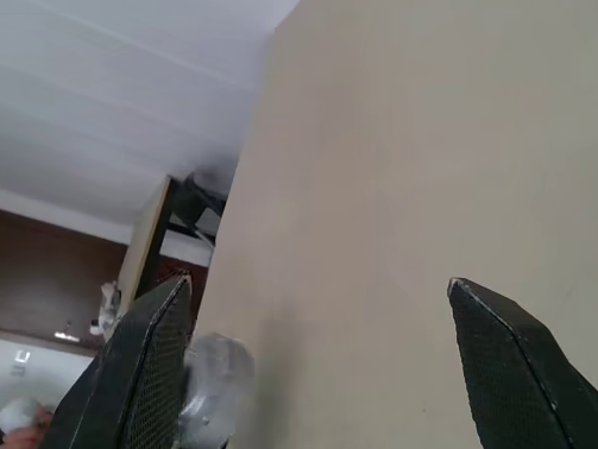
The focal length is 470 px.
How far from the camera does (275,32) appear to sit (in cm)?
84.8

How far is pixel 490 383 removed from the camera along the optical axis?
90mm

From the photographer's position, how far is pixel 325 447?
28.4 cm

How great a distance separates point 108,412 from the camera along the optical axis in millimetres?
64

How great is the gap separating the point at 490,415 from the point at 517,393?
0.042 ft

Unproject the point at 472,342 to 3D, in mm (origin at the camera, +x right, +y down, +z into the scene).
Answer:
(35, 24, 98)

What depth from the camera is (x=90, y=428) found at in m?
0.06

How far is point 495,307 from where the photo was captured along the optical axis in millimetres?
91

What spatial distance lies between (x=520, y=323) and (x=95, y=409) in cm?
7.1

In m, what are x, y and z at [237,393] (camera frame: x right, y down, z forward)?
(-0.045, 0.123, 0.339)

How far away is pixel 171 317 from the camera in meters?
0.09

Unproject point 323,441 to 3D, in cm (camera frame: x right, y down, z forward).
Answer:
(1.5, 13.3, 28.8)

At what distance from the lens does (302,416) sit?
321 mm

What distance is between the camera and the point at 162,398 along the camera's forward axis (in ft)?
0.26
